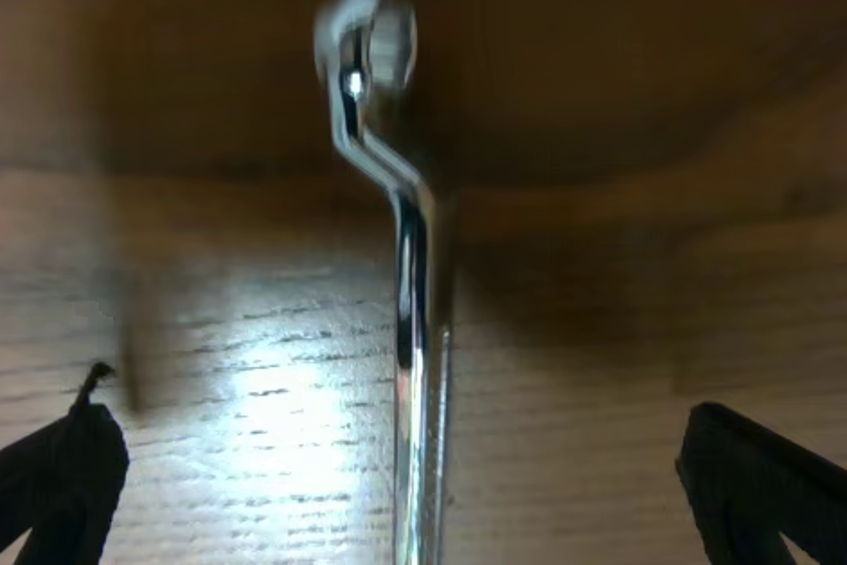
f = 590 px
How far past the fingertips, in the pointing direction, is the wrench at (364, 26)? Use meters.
0.019 meters.
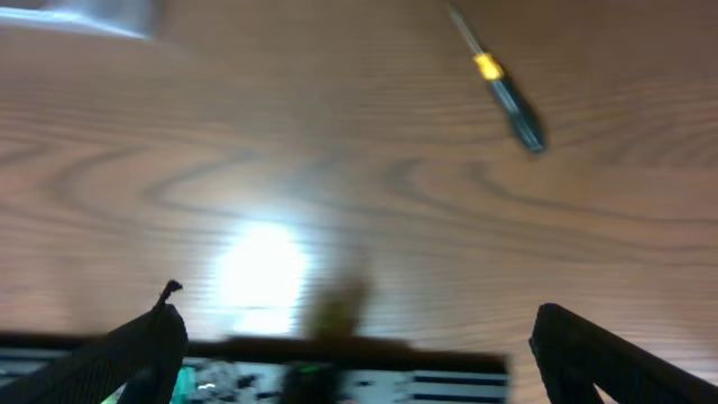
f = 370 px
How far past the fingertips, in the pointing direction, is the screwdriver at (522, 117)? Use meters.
0.237 meters.
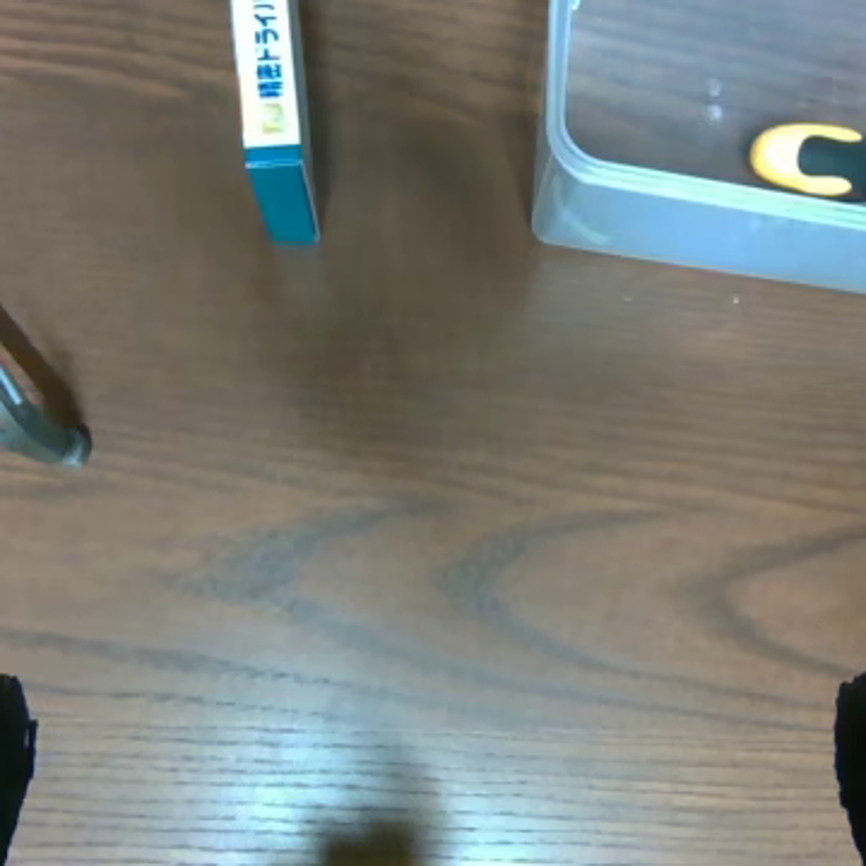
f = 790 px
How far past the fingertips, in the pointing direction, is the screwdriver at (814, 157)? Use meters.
0.296 meters.
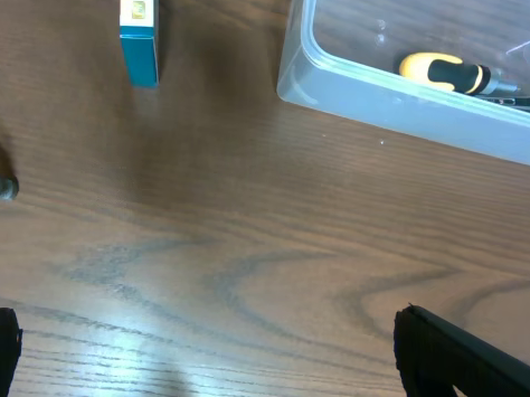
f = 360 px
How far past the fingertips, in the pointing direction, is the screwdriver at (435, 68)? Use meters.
0.236 meters.
